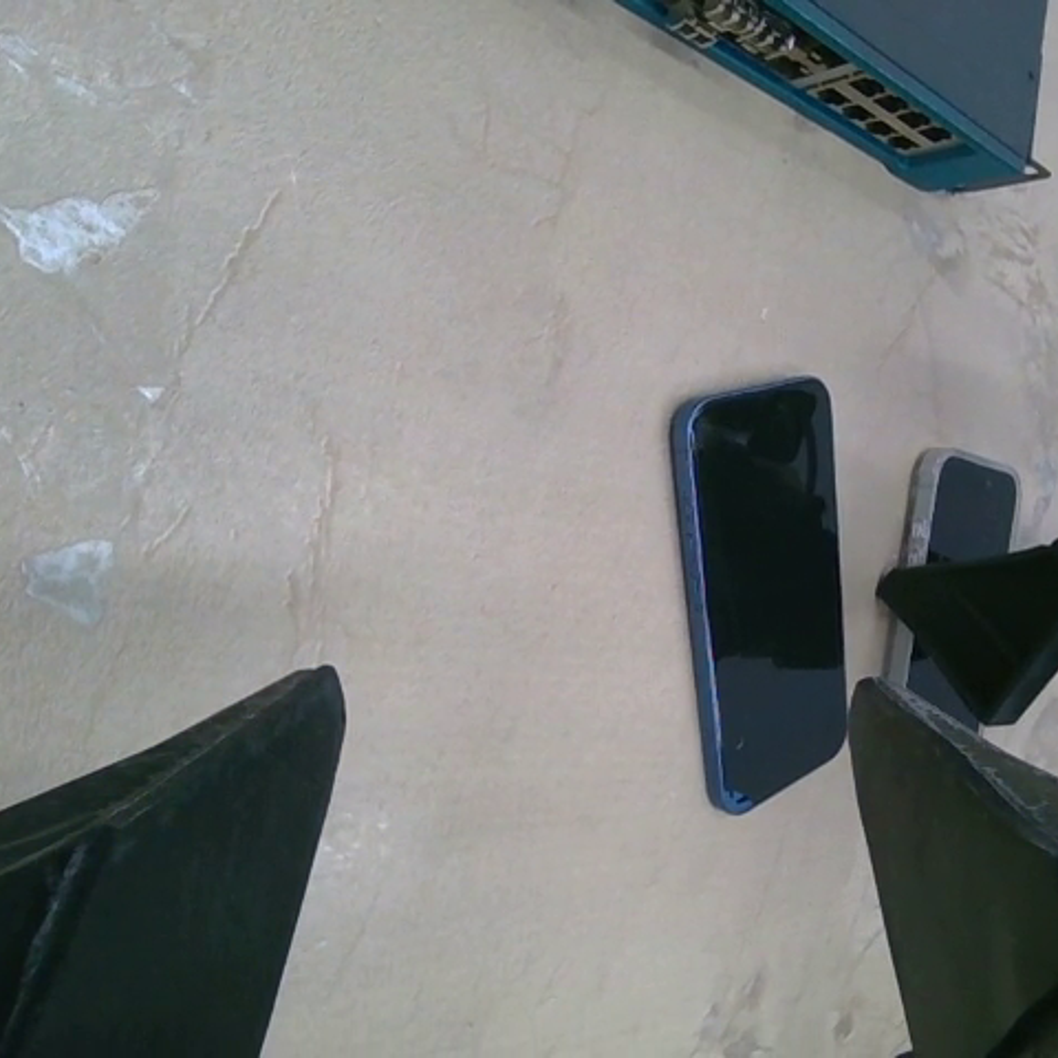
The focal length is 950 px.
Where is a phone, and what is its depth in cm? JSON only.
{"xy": [754, 435], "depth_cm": 31.5}
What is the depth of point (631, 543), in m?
0.296
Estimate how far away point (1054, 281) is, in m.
0.466
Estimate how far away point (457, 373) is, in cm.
24.9
